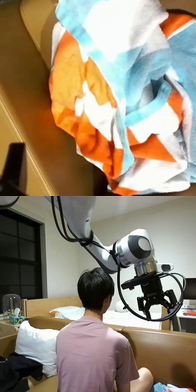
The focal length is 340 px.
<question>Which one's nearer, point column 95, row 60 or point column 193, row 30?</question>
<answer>Of point column 193, row 30 and point column 95, row 60, the one nearer the lens is point column 95, row 60.</answer>
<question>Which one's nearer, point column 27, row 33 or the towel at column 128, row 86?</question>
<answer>Of the towel at column 128, row 86 and point column 27, row 33, the one nearer the lens is the towel at column 128, row 86.</answer>
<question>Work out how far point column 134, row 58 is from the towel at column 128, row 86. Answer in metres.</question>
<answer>The 3D distance between point column 134, row 58 and the towel at column 128, row 86 comes to 0.054 m.</answer>
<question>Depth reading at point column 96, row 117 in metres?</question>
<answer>From the lens, point column 96, row 117 is about 0.666 m away.</answer>
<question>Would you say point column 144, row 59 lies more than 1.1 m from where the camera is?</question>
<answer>No</answer>
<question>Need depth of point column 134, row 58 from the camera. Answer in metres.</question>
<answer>Point column 134, row 58 appears at a camera distance of 0.649 m.</answer>
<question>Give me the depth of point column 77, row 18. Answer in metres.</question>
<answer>Judging by eye, point column 77, row 18 is 0.646 m from the camera.</answer>
